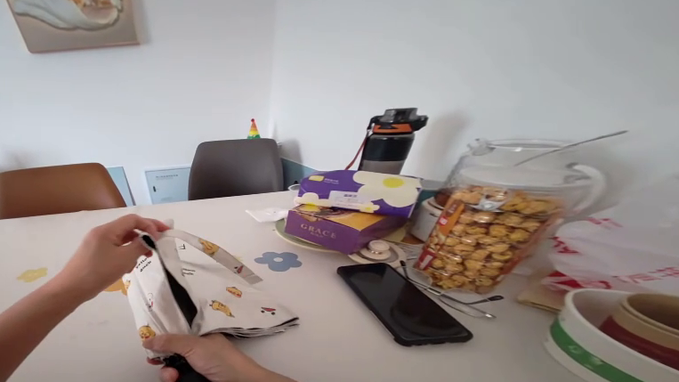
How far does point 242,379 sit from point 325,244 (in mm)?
343

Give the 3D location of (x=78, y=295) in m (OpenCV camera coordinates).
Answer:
(-0.193, 0.104, 0.146)

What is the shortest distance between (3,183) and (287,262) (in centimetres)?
97.0

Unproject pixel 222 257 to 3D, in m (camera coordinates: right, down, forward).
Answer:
(-0.120, 0.096, 0.294)

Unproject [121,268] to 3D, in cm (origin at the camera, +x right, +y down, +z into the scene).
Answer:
(-17.5, 8.1, 18.3)

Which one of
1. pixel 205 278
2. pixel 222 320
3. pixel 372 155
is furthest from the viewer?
pixel 372 155

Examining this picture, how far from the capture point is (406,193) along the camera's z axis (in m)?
0.52

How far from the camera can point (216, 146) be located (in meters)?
1.27

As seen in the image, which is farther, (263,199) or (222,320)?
(263,199)

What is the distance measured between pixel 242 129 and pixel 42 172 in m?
1.17

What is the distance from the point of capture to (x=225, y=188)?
128.8 cm

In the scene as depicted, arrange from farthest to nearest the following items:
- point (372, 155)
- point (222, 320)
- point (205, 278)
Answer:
point (372, 155)
point (205, 278)
point (222, 320)

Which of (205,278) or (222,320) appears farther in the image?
(205,278)

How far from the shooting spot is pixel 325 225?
0.50m

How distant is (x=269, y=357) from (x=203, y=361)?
9.8cm

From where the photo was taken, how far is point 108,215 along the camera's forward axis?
59.3cm

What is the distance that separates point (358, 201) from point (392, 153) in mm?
236

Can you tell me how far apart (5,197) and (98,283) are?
910 millimetres

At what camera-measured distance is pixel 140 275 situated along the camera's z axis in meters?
0.28

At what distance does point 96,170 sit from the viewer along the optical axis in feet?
2.62

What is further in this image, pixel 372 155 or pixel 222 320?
pixel 372 155

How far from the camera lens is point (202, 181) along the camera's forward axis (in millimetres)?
1269

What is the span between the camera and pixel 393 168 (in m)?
0.75
